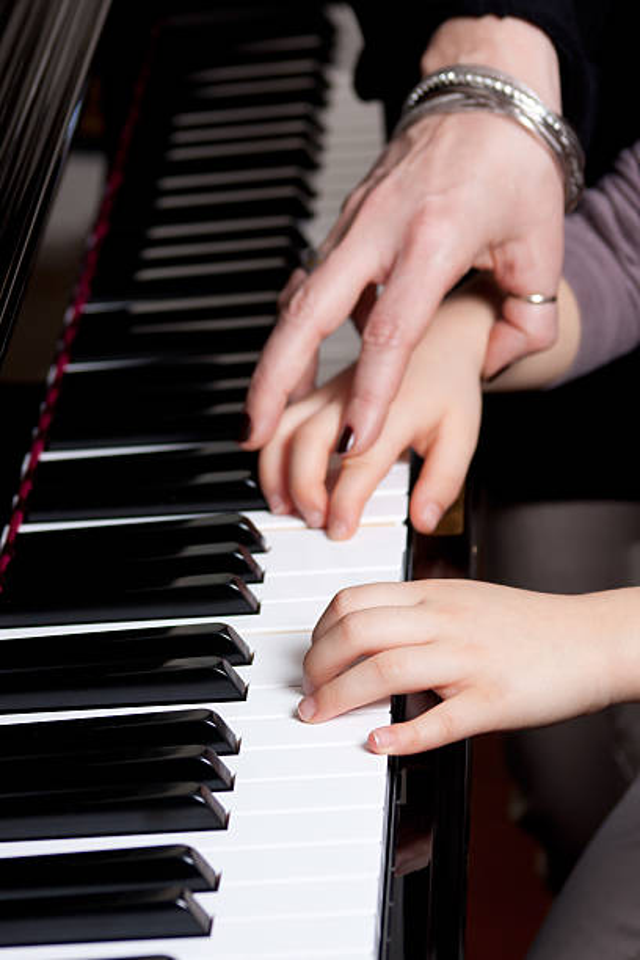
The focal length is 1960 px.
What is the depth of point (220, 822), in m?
0.57
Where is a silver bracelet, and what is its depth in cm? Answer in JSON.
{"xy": [504, 102], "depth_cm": 73.4}
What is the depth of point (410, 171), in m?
0.72
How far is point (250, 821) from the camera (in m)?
0.57
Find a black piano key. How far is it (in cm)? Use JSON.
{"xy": [140, 538], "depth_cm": 67.2}
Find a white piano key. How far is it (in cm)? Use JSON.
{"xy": [292, 899], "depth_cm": 55.2}
